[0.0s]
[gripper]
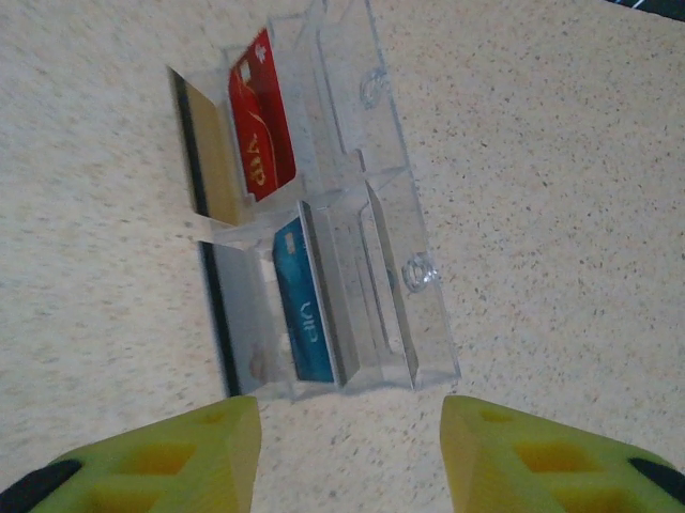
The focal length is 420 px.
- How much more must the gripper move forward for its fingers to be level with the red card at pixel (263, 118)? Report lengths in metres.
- 0.171 m
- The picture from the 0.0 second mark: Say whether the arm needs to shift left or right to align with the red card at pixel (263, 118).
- Left
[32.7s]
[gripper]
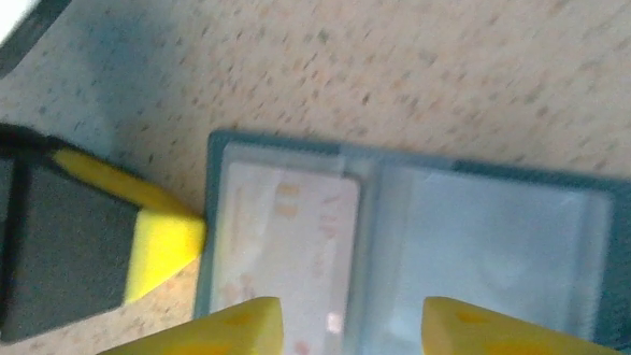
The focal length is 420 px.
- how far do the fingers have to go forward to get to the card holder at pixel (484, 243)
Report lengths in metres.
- 0.047 m
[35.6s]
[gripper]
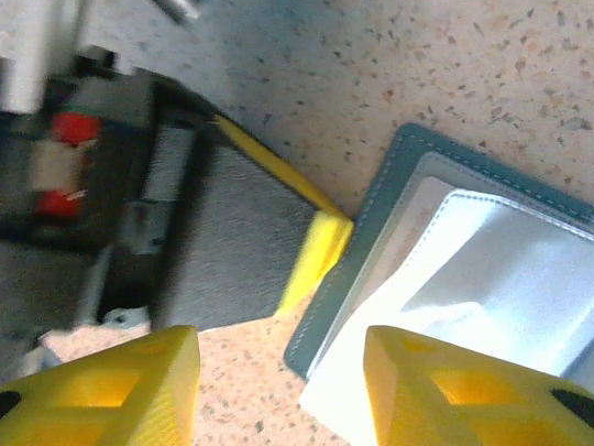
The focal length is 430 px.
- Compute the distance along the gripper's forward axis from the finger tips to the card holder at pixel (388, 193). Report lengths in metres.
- 0.060 m
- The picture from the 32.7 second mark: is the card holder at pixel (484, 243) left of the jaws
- No
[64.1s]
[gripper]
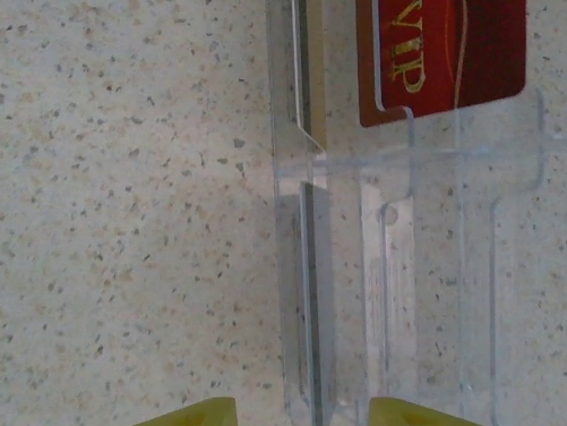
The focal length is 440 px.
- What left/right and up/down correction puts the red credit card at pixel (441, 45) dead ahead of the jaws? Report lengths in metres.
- 0.041 m to the right / 0.070 m up
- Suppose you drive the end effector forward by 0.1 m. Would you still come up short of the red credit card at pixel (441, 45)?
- No
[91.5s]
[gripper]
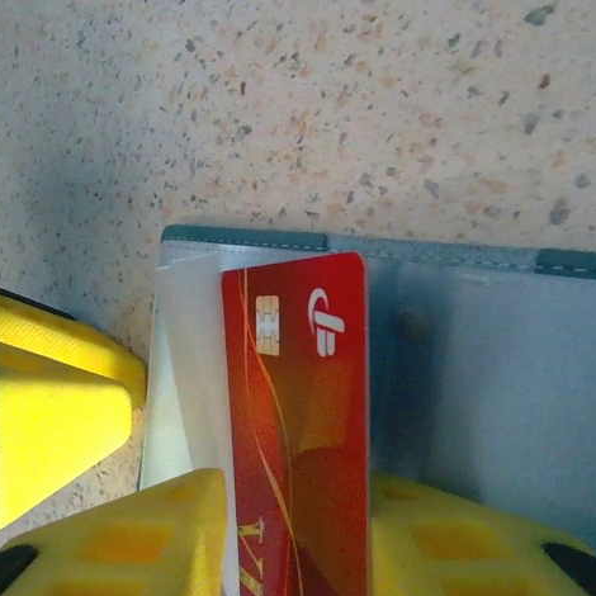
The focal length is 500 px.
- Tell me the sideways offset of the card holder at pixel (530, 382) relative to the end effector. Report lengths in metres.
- 0.040 m to the right
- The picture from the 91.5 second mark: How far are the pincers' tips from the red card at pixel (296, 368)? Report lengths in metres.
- 0.027 m
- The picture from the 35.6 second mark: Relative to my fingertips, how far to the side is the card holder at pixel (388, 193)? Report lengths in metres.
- 0.037 m to the right
